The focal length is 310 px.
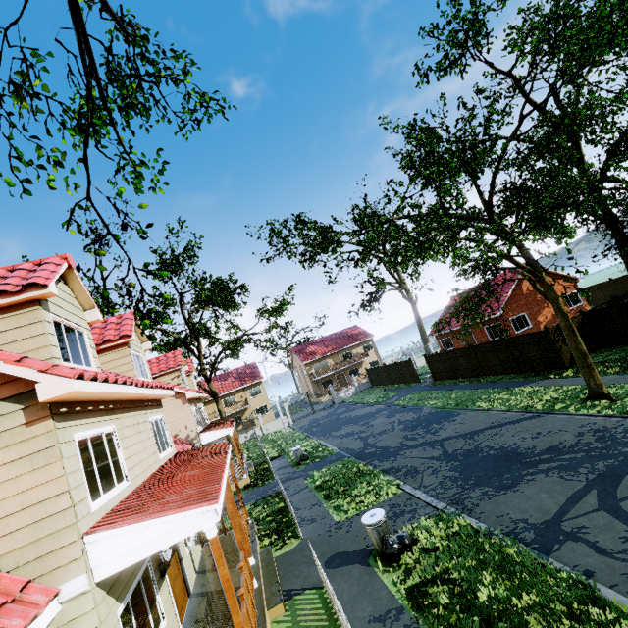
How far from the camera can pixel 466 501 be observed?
30.5ft

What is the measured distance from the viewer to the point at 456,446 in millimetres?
13312

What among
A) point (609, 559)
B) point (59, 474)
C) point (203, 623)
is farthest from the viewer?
point (203, 623)

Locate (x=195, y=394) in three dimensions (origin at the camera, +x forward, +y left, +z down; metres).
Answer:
(19.80, 7.45, 5.10)

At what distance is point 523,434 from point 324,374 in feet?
130

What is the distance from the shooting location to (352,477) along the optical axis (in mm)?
14062

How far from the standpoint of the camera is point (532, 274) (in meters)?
13.4

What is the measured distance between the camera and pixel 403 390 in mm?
30844

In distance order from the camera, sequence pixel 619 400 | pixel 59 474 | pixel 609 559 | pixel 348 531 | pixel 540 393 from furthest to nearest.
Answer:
pixel 540 393 > pixel 619 400 > pixel 348 531 > pixel 609 559 > pixel 59 474

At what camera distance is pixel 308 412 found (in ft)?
141

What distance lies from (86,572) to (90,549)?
0.29 meters

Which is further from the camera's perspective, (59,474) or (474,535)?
(474,535)

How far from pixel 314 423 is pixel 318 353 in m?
20.3

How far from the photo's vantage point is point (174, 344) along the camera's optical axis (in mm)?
36000

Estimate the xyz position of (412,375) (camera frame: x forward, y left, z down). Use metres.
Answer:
(31.94, -10.03, 6.24)

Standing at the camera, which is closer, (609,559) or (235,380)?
(609,559)

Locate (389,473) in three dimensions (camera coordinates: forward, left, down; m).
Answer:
(13.39, -3.20, 6.80)

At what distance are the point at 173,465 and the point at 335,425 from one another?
19.5 metres

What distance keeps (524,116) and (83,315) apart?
55.0 ft

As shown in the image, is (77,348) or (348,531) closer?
(77,348)

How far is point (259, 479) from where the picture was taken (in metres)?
19.1

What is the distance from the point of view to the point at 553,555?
6398 mm

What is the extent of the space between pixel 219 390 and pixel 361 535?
41.5 meters
